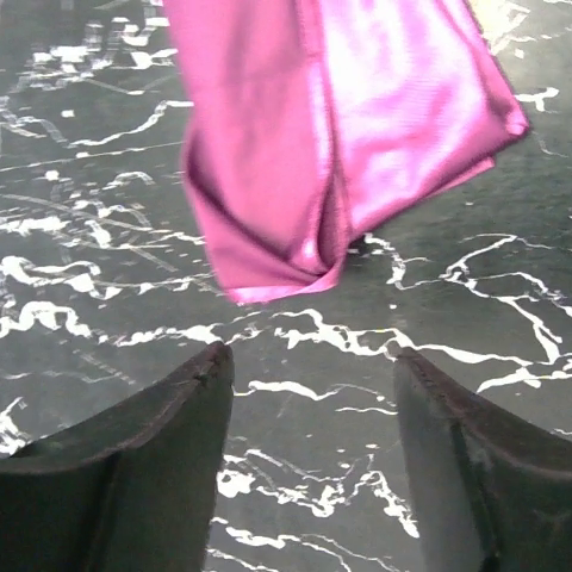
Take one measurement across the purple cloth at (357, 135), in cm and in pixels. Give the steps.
Physical size ~ 17.7 cm
Edge pixels: (184, 154), (524, 117)
Size in the image = sqrt((524 - 184)**2 + (154 - 117)**2) = 342 px
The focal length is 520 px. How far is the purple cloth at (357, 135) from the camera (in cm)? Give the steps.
Distance = focal length * physical size / size in the image = 520 * 17.7 / 342 = 26.9 cm
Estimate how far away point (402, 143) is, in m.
0.240
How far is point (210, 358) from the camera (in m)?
0.128
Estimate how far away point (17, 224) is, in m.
0.394
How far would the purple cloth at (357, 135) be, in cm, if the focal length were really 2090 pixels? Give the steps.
Distance = focal length * physical size / size in the image = 2090 * 17.7 / 342 = 108.2 cm
